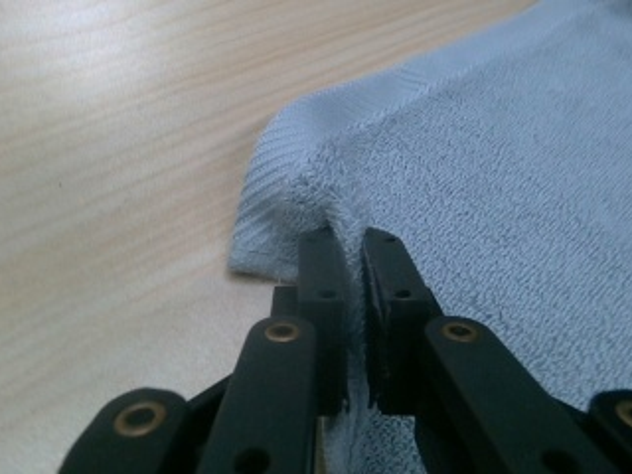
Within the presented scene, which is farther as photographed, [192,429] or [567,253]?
[567,253]

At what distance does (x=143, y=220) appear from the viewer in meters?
0.117

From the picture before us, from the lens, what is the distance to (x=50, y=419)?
8.8cm

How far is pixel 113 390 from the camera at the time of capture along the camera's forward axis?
0.309 feet

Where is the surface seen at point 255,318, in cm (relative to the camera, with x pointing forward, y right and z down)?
(10.3, -1.5, 2.0)

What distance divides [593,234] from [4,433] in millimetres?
169

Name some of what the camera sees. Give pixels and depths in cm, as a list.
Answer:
- towel (528, 178): 15.2 cm

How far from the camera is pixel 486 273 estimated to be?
0.116 meters

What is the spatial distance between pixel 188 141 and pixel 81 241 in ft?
0.148

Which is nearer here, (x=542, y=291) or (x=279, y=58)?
(x=542, y=291)

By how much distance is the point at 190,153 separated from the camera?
13.2 centimetres

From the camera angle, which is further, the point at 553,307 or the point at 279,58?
the point at 279,58

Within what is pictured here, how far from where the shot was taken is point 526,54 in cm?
19.8

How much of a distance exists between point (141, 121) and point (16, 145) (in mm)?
35

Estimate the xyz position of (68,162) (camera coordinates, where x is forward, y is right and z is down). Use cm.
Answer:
(12.0, -7.1, -2.1)

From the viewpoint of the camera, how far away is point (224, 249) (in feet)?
0.342

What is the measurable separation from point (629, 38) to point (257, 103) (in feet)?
0.678

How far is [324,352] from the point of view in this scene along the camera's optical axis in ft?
0.246
